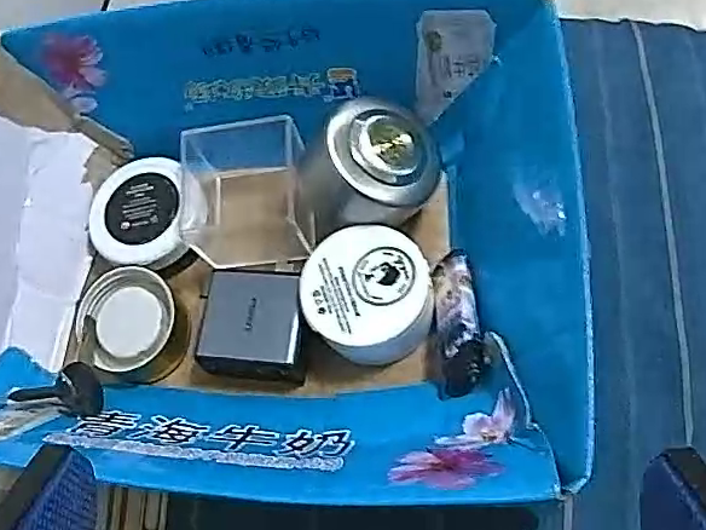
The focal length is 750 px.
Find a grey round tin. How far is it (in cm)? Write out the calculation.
Location: (368, 167)
Edge pixels: (299, 178), (437, 150)
Size in the image = √((437 - 299)² + (178 - 150)²) = 141 px
True size ≈ 7.5 cm
Distance = focal length × true size / size in the image = 750 × 7.5 / 141 = 39.9 cm
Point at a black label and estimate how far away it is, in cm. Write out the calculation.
Location: (139, 211)
Edge pixels: (112, 238), (170, 179)
Size in the image = √((170 - 112)² + (238 - 179)²) = 83 px
True size ≈ 5.0 cm
Distance = focal length × true size / size in the image = 750 × 5.0 / 83 = 45.2 cm
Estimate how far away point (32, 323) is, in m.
0.426
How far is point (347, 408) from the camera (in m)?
0.376
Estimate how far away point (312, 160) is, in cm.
39.4
